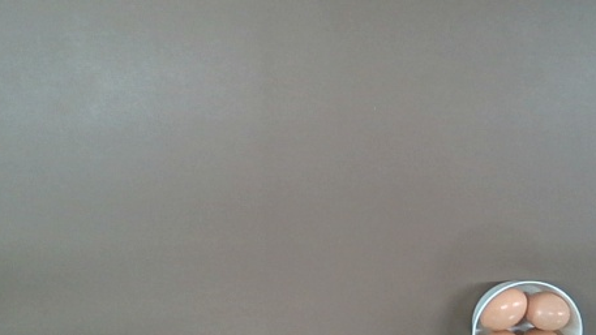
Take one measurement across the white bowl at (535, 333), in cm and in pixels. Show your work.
Actual size: about 11.7 cm
Opposite edges: (472, 333), (582, 333)
Size in pixels = 582 - 472 = 110 px
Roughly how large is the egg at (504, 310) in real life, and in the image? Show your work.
Actual size: about 5.5 cm
Opposite edges: (488, 327), (524, 291)
Size in pixels = sqrt((524 - 488)^2 + (327 - 291)^2) = 51 px
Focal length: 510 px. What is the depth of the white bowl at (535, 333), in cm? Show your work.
Distance from the camera = focal length * actual size / size in pixels = 510 * 11.7 / 110 = 54.2 cm
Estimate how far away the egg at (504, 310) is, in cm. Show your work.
Distance from the camera = focal length * actual size / size in pixels = 510 * 5.5 / 51 = 55.0 cm
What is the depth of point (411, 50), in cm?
54.4
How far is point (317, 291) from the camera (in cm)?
58.5
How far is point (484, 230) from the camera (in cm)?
57.1
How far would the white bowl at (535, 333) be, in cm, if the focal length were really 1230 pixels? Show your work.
Distance from the camera = focal length * actual size / size in pixels = 1230 * 11.7 / 110 = 130.8 cm
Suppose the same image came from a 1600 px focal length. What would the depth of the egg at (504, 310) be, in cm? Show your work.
Distance from the camera = focal length * actual size / size in pixels = 1600 * 5.5 / 51 = 172.5 cm
